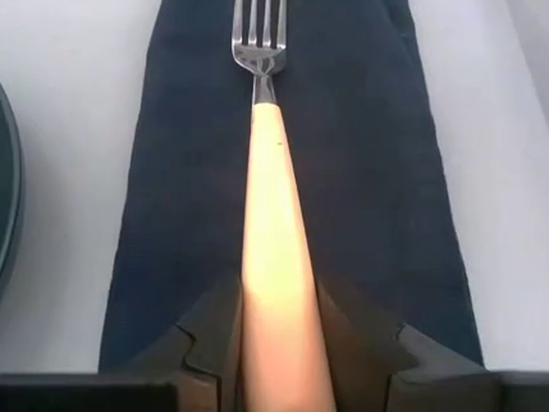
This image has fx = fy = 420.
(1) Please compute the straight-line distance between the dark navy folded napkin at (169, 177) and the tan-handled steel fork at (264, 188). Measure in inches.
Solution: 2 inches
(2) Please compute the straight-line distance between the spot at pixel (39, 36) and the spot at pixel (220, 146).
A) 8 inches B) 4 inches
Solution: B
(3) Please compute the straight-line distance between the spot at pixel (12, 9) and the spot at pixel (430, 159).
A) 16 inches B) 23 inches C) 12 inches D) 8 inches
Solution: D
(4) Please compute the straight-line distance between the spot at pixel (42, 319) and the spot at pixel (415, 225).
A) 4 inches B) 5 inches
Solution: B
